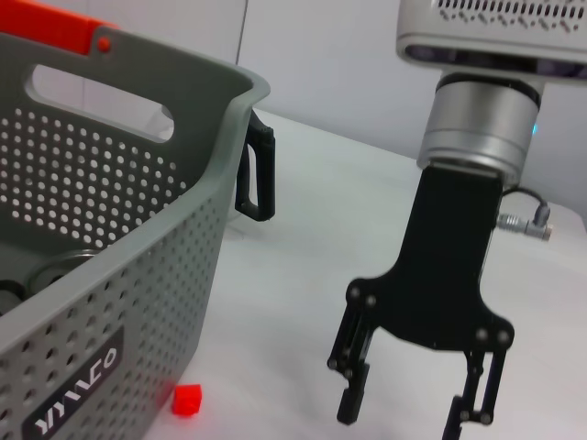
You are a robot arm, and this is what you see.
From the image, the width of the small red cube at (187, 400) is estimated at 1.8 cm.
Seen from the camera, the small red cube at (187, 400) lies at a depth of 34.2 cm.
